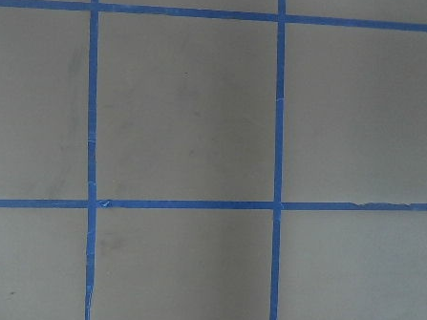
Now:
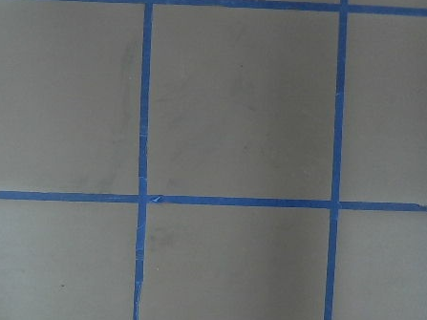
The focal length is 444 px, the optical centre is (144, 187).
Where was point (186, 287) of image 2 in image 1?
[137, 289]
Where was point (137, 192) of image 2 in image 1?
[86, 197]
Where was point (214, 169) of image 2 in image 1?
[162, 173]
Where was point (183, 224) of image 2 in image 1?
[133, 227]
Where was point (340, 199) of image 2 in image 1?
[282, 200]
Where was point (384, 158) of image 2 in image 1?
[322, 160]
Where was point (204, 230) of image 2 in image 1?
[154, 233]
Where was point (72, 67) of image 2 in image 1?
[18, 73]
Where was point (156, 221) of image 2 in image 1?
[105, 225]
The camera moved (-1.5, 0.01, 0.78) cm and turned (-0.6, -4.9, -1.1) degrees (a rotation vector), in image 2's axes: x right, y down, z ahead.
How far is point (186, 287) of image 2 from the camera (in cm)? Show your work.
Same point in image 1: (137, 289)
Lens distortion: small
Corrected for the turn = (137, 289) rotated by (0.6, 4.9, 1.1) degrees = (173, 285)
Disparity in x = 173 - 186 = -13 px
Pixels from centre = 173 - 144 = 29 px
Depth = (focal length * move right - pixels from centre * move ahead) / disparity = (444 * (-1.5) - 29 * 0.78) / (-13) = (-666 - 22.62) / (-13) = -688.62 / (-13) = 53.0 cm
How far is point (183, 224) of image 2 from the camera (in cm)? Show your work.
Same point in image 1: (133, 227)
Lens distortion: small
Corrected for the turn = (133, 227) rotated by (0.6, 4.9, 1.1) degrees = (170, 223)
Disparity in x = 170 - 183 = -13 px
Pixels from centre = 170 - 144 = 26 px
Depth = (focal length * move right - pixels from centre * move ahead) / disparity = (444 * (-1.5) - 26 * 0.78) / (-13) = (-666 - 20.28) / (-13) = -686.28 / (-13) = 52.8 cm
